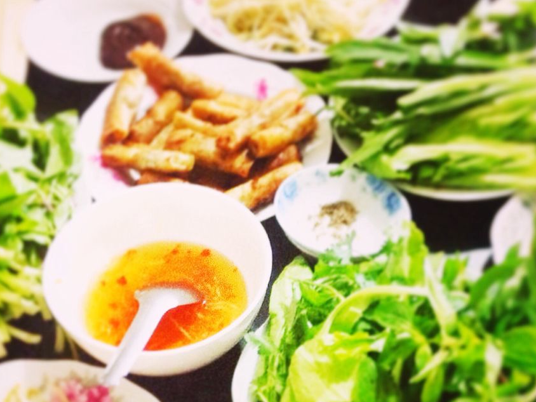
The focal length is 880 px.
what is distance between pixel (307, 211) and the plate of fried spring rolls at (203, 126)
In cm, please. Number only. 11.3
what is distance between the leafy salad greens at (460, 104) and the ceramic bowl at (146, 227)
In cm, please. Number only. 23.2
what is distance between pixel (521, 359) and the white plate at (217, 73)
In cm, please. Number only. 38.5
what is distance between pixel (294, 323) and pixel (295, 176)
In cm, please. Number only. 12.5
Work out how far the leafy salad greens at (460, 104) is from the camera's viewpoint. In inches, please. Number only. 23.5
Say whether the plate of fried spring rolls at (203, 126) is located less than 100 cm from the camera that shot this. yes
